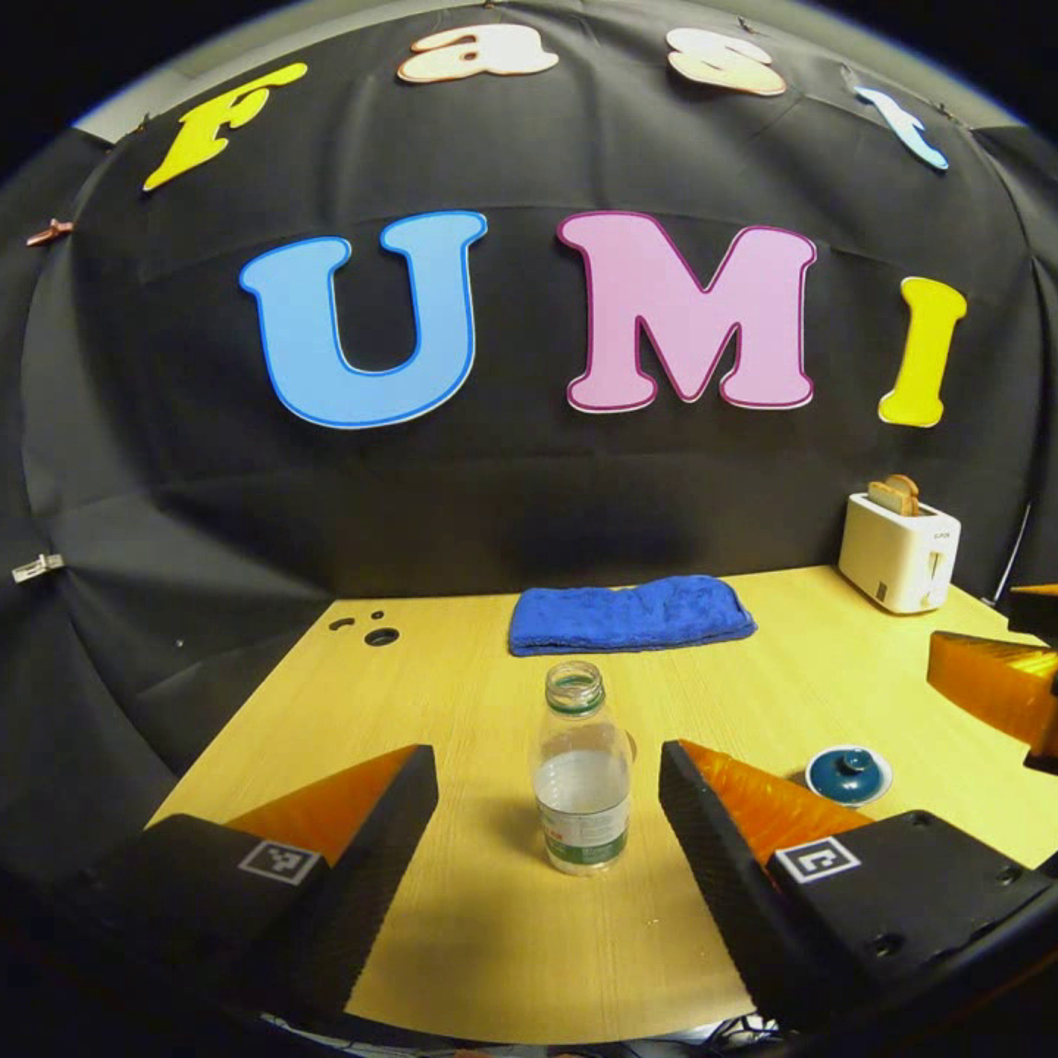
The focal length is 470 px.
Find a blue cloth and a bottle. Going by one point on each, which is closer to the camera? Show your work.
Blue cloth: pixel (682, 612), depth ≈ 60.8 cm
Bottle: pixel (578, 761), depth ≈ 22.1 cm
Compare the depths: 22.1 < 60.8
Closer: bottle
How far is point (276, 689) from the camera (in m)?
0.510
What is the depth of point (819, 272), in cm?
47.5
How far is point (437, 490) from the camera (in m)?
0.621
